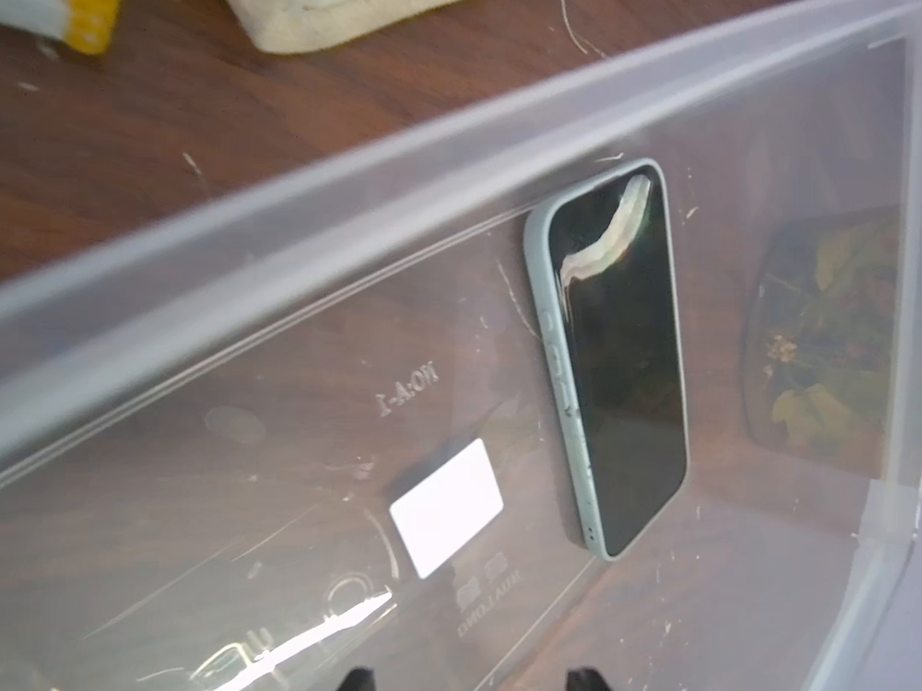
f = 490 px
The true width of the small white sticker is four centimetres.
The distance from the camera to the small white sticker is eighteen centimetres.
